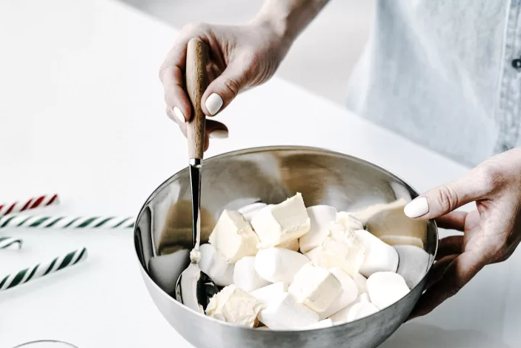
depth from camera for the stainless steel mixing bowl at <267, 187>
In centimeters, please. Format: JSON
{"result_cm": 89.1}
